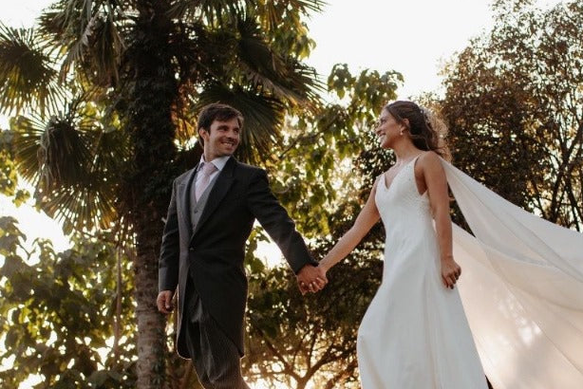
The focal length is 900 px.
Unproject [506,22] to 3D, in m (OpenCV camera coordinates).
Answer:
(4.35, -3.49, 18.14)

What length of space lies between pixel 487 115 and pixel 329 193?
341 cm

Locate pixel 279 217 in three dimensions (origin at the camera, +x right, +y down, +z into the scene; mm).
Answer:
(-79, 170, 6561)

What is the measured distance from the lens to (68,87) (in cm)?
1372

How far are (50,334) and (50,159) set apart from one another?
4.00 m

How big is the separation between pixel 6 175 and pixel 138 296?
4176 millimetres

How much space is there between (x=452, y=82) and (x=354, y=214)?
3364 mm

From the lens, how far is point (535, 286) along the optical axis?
7219 mm

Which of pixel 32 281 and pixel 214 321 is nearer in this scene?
pixel 214 321

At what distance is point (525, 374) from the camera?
7.35 m

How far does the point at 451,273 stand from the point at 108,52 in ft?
24.6

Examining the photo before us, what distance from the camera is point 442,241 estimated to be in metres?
6.59

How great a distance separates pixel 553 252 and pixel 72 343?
34.4ft

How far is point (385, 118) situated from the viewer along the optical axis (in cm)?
713

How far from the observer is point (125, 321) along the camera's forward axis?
689 inches

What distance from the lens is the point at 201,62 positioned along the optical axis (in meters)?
13.8

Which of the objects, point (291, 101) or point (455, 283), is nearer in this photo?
point (455, 283)

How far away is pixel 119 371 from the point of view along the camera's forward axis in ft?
49.7

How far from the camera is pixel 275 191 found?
16.7m

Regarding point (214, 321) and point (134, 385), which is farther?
point (134, 385)

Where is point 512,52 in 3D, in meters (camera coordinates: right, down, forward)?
(4.40, -2.83, 17.83)

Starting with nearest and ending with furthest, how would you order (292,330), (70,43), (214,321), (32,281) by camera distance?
(214,321)
(70,43)
(32,281)
(292,330)

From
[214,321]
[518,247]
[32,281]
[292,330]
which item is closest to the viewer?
[214,321]
